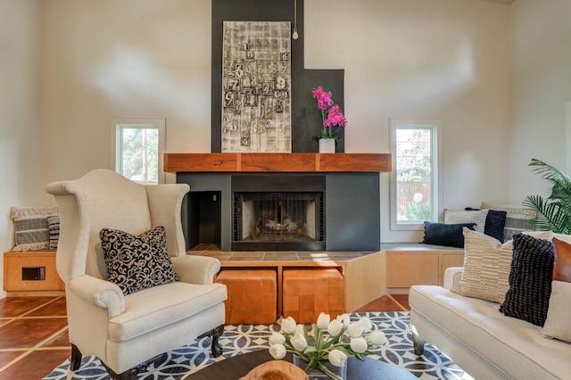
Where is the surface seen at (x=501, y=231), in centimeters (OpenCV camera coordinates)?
(251, 48, 328)

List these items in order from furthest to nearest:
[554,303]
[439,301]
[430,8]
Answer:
[430,8] > [439,301] > [554,303]

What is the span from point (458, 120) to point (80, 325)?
14.5 feet

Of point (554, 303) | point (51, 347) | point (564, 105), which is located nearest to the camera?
point (554, 303)

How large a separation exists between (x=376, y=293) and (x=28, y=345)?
10.0 ft

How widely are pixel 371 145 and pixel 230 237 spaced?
2131 mm

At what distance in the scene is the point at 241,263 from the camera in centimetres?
272

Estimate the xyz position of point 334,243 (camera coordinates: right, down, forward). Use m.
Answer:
(0.54, 0.60, 3.12)

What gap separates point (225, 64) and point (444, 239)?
134 inches

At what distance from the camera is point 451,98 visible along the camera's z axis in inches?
147

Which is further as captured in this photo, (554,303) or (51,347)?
(51,347)

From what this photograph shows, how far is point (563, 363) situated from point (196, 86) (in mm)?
3912

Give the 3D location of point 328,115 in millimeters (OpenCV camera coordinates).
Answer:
(514, -884, 3359)

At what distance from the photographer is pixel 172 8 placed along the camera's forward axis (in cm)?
361

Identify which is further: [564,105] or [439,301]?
[564,105]

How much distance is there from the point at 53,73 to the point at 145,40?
1.23 metres

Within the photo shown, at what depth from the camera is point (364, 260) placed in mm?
2883

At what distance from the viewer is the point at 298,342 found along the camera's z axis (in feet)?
3.16

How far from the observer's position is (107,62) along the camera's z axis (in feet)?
11.8

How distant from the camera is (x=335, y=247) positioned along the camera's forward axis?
3115 mm

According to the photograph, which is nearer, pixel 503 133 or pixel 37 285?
pixel 37 285

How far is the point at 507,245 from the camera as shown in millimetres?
1759

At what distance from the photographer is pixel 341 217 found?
313cm
